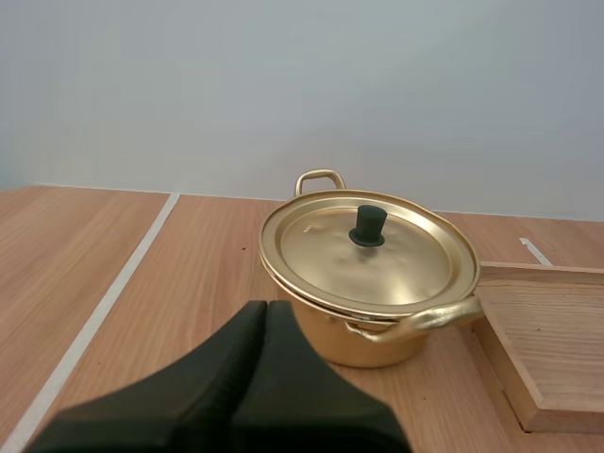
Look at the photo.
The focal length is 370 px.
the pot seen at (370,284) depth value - 243 millimetres
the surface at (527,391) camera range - 241 millimetres
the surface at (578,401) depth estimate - 253 millimetres
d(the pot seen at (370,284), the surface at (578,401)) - 169 millimetres
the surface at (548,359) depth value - 283 millimetres
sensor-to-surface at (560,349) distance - 293 millimetres
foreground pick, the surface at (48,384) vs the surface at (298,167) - the surface at (48,384)
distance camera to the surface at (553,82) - 419 millimetres
